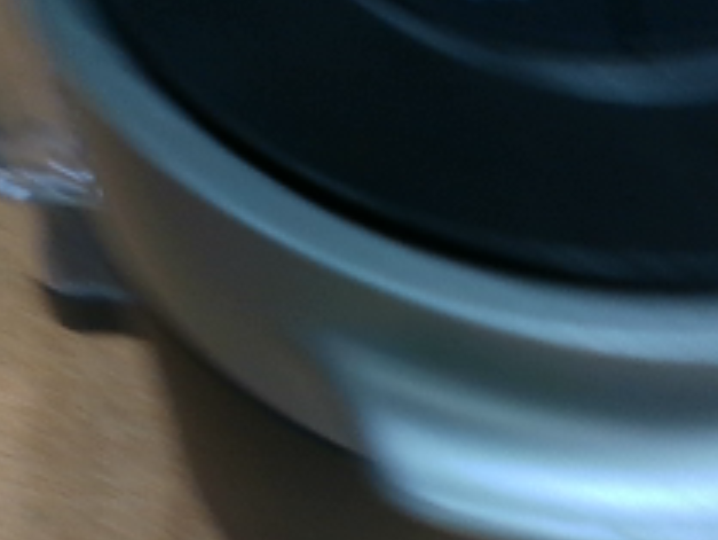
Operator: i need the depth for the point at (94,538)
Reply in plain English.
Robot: 382 millimeters, roughly.
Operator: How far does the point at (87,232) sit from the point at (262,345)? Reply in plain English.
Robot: Estimated: 286 millimeters.
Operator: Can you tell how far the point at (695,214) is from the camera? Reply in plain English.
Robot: 88 millimeters.
